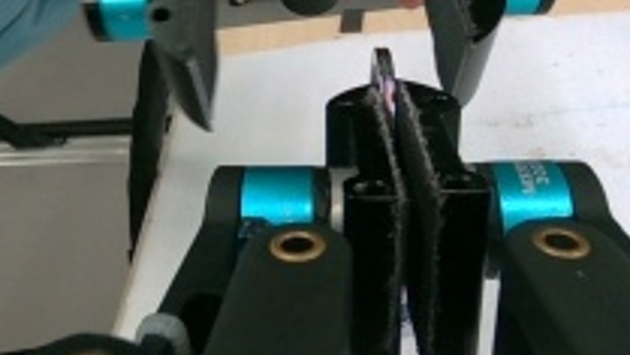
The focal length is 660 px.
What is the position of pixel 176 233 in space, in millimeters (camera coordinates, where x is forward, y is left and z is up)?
(398, 83, -33)

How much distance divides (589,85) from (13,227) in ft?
5.09

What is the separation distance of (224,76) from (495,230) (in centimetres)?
47.2

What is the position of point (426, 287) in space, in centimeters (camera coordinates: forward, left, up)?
(8.7, -1.5, -1.4)

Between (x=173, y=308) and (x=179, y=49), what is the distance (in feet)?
0.18

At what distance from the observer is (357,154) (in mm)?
96

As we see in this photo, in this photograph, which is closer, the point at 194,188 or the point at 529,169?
the point at 529,169

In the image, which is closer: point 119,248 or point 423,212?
point 423,212

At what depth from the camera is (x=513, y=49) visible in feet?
1.67

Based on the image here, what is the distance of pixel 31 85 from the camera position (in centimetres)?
224.0

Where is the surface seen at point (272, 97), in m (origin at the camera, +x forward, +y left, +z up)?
(0.502, 0.032, 0.062)

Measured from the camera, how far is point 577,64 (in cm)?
48.0

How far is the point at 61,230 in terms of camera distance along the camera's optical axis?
163.3 centimetres

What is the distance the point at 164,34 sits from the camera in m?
0.12

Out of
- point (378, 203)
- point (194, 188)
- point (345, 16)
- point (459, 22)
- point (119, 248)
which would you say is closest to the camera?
point (378, 203)

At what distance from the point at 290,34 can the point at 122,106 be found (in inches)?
61.61

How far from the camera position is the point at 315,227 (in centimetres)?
7.4

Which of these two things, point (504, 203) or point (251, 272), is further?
point (504, 203)

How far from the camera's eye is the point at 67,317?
140.6 cm

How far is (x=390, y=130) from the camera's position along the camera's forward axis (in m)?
0.10

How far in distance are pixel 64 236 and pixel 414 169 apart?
164.7 cm

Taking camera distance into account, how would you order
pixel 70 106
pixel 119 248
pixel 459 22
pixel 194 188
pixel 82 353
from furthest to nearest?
pixel 70 106 → pixel 119 248 → pixel 194 188 → pixel 459 22 → pixel 82 353

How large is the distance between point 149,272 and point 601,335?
0.34 meters
